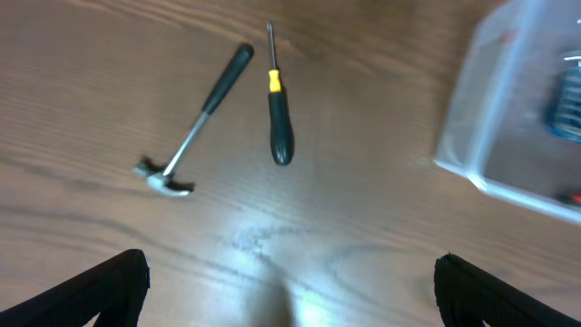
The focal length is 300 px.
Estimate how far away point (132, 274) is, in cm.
8.8
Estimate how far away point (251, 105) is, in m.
0.322
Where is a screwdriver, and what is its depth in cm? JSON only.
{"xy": [281, 127], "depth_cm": 31.1}
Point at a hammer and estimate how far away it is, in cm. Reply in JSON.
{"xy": [158, 173], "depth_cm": 32.0}
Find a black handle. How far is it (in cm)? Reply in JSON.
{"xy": [245, 53], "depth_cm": 30.9}
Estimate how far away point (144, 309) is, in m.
0.349
